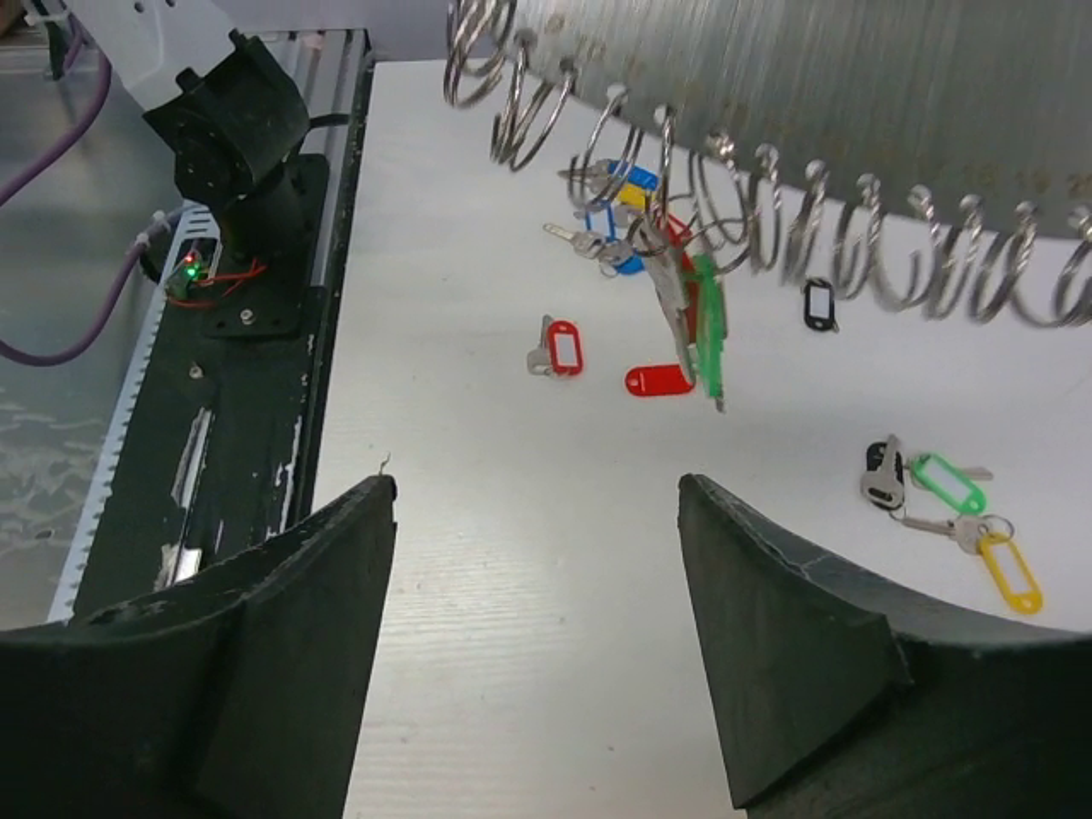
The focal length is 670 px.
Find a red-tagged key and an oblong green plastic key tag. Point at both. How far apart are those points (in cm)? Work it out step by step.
Red-tagged key: at (661, 379), depth ≈ 45.8 cm
Oblong green plastic key tag: at (934, 473), depth ≈ 42.0 cm
Offset across the image ≈ 17.8 cm
Depth offset = 45.8 − 42.0 = 3.8 cm
Total distance = √(offset across the image² + depth offset²) = √(17.8² + 3.8²) = 18.2 cm
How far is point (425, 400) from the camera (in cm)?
45.4
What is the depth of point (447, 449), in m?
0.434
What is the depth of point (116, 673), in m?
0.051
